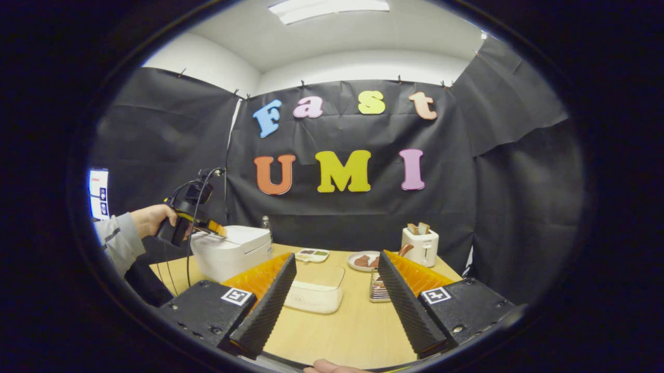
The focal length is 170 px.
Input: Could you check which is nearer to the camera, the surface at (423, 240) or the surface at (435, 180)?
Output: the surface at (423, 240)
Input: Need depth of the surface at (382, 141) from the camera. Round it. Say it as you would aloud.
Output: one hundred four centimetres
Input: Measure the surface at (369, 139) to the surface at (435, 180), straight line. Round it. Say it as you would aloud.
Output: fifty-four centimetres
Input: Tell me the distance from the viewpoint to the surface at (369, 139). Round it. Say it as you would aloud.
Output: one hundred six centimetres
Input: dist the surface at (473, 174) to the surface at (382, 141)? Round it. Say it as you would aloud.
Output: seventy-one centimetres
Input: How far do you reckon the surface at (316, 188) is from the surface at (422, 75)? Round it. Say it as you would aloud.
Output: one hundred forty-nine centimetres
